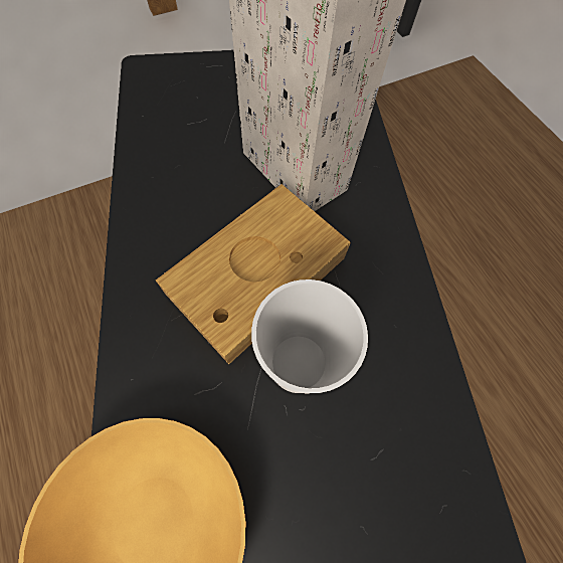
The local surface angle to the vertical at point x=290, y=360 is 90 degrees.
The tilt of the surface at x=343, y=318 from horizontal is 83 degrees.
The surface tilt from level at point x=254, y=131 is 90 degrees.
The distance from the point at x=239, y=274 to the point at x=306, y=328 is 8 cm.
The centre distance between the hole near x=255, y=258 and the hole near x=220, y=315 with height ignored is 6 cm.
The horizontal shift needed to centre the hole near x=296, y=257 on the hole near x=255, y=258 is 4 cm.
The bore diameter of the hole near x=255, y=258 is 5 cm.
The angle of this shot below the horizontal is 66 degrees.
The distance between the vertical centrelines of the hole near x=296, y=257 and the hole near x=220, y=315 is 9 cm.
